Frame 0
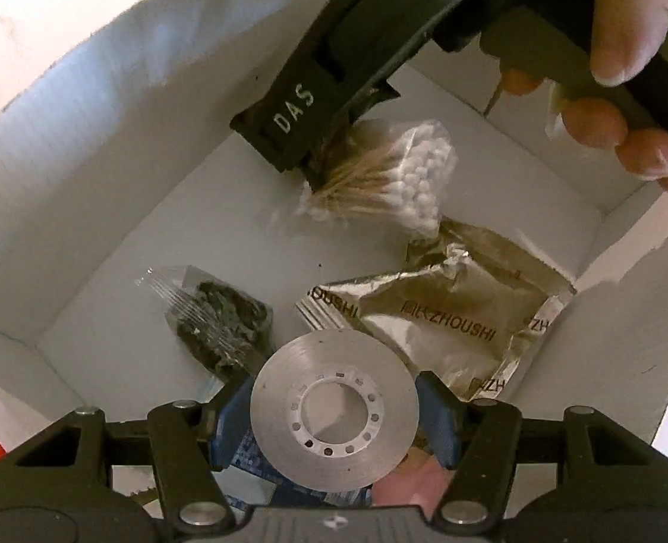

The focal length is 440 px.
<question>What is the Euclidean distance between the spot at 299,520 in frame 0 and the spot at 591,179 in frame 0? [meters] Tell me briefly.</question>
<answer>Somewhere around 0.248 m.</answer>
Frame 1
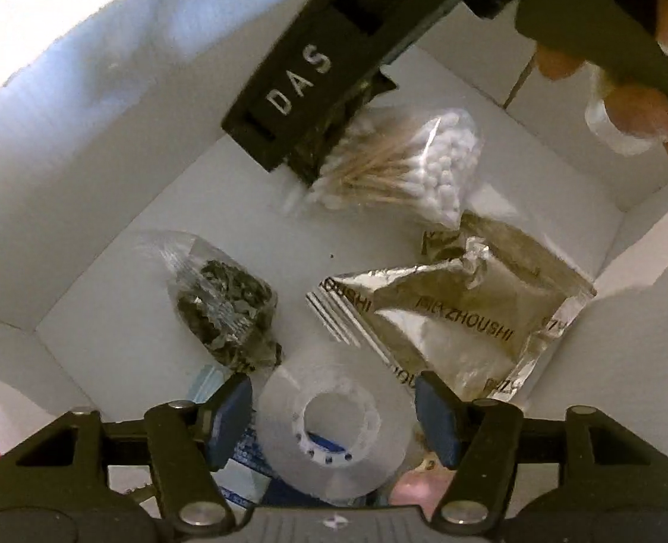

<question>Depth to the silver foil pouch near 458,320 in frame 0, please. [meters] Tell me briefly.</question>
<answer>About 0.195 m from the camera.</answer>
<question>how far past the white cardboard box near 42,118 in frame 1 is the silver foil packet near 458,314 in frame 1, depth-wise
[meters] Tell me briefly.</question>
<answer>About 0.066 m.</answer>
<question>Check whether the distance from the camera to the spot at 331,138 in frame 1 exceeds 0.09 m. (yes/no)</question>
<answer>yes</answer>
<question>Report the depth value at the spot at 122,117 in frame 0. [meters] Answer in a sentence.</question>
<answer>The spot at 122,117 in frame 0 sits about 0.154 m away.</answer>
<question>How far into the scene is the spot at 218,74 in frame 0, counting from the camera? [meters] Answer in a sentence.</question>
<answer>Its depth is about 0.185 m.</answer>
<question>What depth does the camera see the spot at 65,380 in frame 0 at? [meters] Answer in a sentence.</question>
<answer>It's 0.186 m away.</answer>
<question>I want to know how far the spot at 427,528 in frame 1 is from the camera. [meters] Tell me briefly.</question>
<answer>Close to 0.057 m.</answer>
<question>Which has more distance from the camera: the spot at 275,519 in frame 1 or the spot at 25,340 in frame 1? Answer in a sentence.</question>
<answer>It would be the spot at 25,340 in frame 1.</answer>
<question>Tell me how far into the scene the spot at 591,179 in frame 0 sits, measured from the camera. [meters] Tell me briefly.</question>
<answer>Around 0.231 m.</answer>
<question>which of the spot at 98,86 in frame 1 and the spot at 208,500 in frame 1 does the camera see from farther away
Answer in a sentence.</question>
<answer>That's the spot at 98,86 in frame 1.</answer>
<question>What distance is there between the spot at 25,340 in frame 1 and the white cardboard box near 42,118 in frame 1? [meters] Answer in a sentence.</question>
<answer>It comes to 0.103 m.</answer>
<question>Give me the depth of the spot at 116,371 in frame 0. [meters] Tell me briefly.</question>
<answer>0.191 m.</answer>
